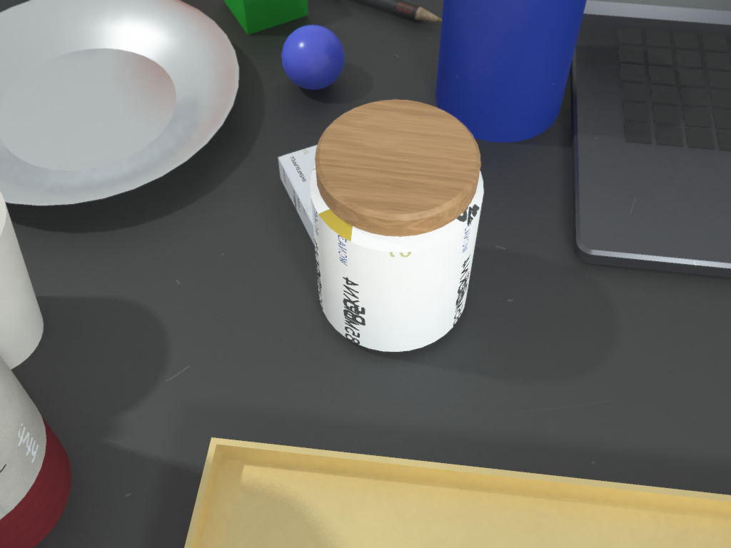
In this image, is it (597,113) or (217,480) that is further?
(597,113)

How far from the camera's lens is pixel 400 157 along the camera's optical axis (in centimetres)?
38.1

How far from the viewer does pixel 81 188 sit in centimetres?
50.0

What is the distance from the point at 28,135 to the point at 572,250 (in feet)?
1.140

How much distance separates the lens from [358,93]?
0.569 meters

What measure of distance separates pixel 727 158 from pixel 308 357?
0.285 metres

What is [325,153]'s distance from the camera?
38.2cm

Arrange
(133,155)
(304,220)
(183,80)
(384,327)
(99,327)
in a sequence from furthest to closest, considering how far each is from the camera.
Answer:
(183,80)
(133,155)
(304,220)
(99,327)
(384,327)

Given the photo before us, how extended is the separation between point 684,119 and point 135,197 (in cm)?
34.6

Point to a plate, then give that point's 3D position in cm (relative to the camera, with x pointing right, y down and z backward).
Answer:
[106, 95], at (-17.2, -11.9, -56.3)

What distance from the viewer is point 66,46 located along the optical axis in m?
0.590

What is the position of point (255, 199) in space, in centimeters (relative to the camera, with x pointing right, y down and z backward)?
(-6.7, -4.5, -51.4)

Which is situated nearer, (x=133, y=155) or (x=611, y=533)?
(x=611, y=533)

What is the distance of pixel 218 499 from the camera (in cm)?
40.0

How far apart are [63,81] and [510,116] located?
299 mm

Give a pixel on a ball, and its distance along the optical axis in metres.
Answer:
(313, 57), 0.539 metres

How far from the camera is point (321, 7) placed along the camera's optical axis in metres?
0.624

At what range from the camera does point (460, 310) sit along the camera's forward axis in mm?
451

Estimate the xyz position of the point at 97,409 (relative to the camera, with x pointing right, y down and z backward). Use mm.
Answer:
(-137, 69, -431)
